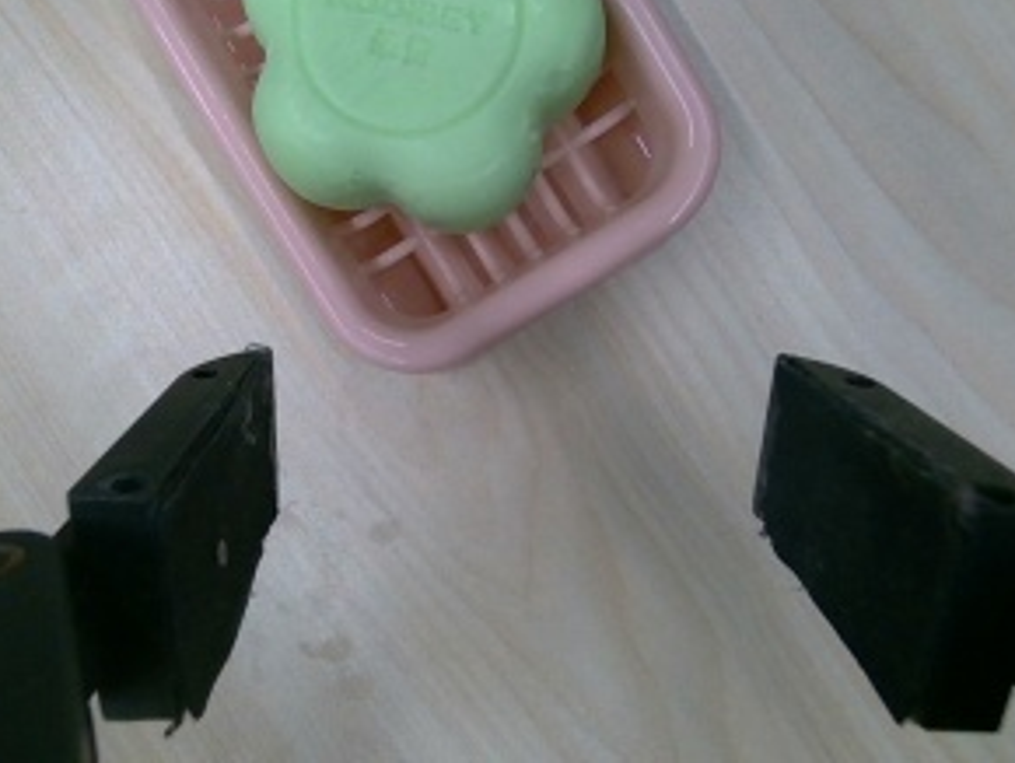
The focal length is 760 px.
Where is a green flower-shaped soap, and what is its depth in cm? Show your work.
Pixel: (425, 57)
Edge pixels: (260, 78), (596, 78)
Size in pixels = 596 - 260 = 336 px
Physical size ≈ 5.8 cm
Distance from the camera = focal length · physical size / size in pixels = 760 · 5.8 / 336 = 13.1 cm
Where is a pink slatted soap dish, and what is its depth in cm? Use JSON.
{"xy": [526, 281], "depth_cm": 14.6}
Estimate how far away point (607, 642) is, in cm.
17.8
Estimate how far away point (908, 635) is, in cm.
7.1
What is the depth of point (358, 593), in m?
0.184
